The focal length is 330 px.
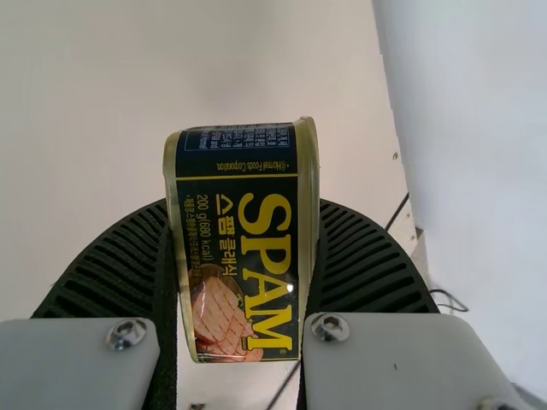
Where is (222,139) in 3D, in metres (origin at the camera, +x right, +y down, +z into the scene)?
(-0.017, -0.020, 0.109)

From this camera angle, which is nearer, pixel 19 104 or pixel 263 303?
pixel 263 303

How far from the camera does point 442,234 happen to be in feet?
2.985

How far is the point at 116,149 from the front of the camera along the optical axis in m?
0.263

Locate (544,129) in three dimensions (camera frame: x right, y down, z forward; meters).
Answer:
(0.384, -0.100, 0.469)

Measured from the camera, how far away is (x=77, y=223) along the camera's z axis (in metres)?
0.263

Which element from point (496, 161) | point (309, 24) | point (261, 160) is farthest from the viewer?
point (496, 161)

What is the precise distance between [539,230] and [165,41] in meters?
0.753

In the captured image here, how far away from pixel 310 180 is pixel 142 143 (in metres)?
0.213

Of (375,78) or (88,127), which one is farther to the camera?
(375,78)

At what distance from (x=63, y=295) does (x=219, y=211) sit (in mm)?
47

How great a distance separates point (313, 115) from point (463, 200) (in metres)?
0.490

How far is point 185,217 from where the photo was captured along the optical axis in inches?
4.24

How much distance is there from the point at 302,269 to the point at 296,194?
0.026 m

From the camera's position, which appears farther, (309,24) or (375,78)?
(375,78)

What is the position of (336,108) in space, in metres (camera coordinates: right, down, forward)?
(0.085, -0.123, 0.450)

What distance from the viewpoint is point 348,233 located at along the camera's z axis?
0.108 metres

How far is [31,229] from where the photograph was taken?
0.790 ft

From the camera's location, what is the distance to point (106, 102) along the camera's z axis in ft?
0.800

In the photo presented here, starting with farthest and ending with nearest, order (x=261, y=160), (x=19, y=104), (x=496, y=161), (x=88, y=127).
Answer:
1. (x=496, y=161)
2. (x=88, y=127)
3. (x=19, y=104)
4. (x=261, y=160)

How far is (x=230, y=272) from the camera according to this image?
11.2 centimetres

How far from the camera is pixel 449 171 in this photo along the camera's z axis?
2.211 feet

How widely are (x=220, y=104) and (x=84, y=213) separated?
0.151 metres
